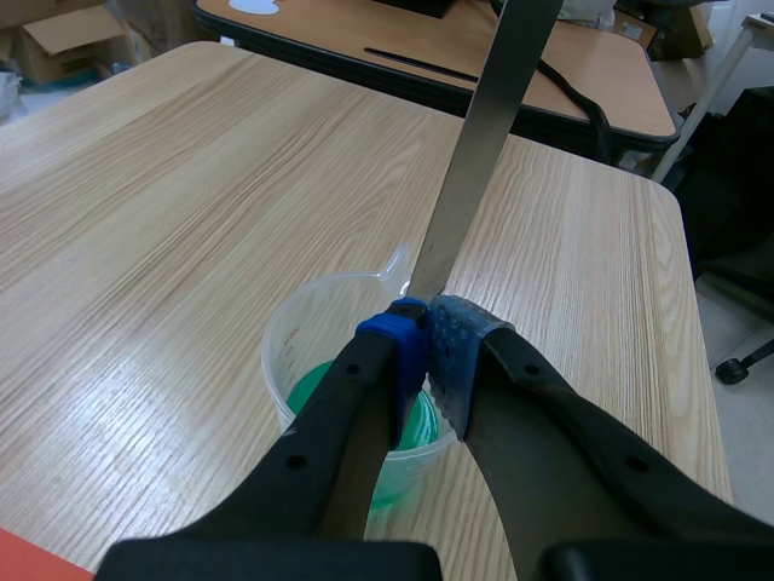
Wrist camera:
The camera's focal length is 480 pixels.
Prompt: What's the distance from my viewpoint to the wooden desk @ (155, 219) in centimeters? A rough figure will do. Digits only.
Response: 36

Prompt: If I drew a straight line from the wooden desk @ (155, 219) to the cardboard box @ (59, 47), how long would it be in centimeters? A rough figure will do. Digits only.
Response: 191

